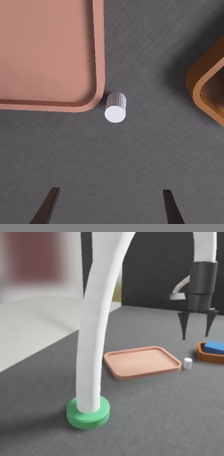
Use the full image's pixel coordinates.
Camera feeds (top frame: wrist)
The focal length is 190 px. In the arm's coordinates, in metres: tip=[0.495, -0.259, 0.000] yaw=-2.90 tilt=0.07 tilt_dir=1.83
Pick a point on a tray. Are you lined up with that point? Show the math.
Tray: pixel (15, 54)
Spot straight below the gripper: (118, 109)
Gap right in the image ≈ -0.094 m
Gap up in the image ≈ 0.061 m
Image right, in the arm's axes = (cos(yaw), sin(yaw)) = (cos(-2.90), sin(-2.90)) = (-0.971, -0.239)
Image up, in the arm's axes = (-sin(yaw), cos(yaw)) = (0.239, -0.971)
Move = gap right * image right + gap up * image up = -0.094 * (-0.971, -0.239) + 0.061 * (0.239, -0.971) = (0.106, -0.037) m
Goal = tip + move = (0.495, -0.259) + (0.106, -0.037) = (0.601, -0.296) m
Distance to move = sqrt(0.106^2 + (-0.037)^2) = 0.112 m
Lined up (within 0.02 m)? 0.112 >= 0.02, so no
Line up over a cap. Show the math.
Cap: pixel (115, 107)
Spot straight below the gripper: (118, 109)
Gap right in the image ≈ -0.001 m
Gap up in the image ≈ 0.021 m
Image right, in the arm's axes = (cos(yaw), sin(yaw)) = (cos(-2.90), sin(-2.90)) = (-0.971, -0.239)
Image up, in the arm's axes = (-sin(yaw), cos(yaw)) = (0.239, -0.971)
Move = gap right * image right + gap up * image up = -0.001 * (-0.971, -0.239) + 0.021 * (0.239, -0.971) = (0.006, -0.020) m
Goal = tip + move = (0.495, -0.259) + (0.006, -0.020) = (0.501, -0.279) m
Distance to move = sqrt(0.006^2 + (-0.020)^2) = 0.021 m
Lined up before the move (within 0.02 m)? 0.021 >= 0.02, so no
